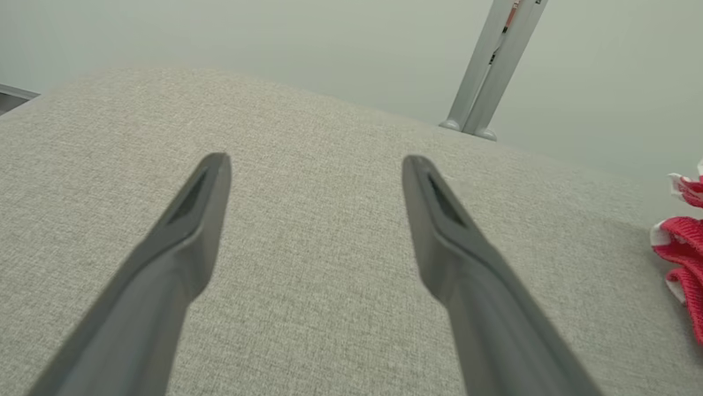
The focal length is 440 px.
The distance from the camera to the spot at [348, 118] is 42.2 cm.
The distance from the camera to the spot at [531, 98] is 75.3 cm.
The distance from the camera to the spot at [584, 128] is 77.5 cm.
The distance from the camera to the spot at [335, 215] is 29.6 cm.
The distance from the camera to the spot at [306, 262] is 26.0 cm.
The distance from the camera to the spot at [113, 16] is 71.6 cm.
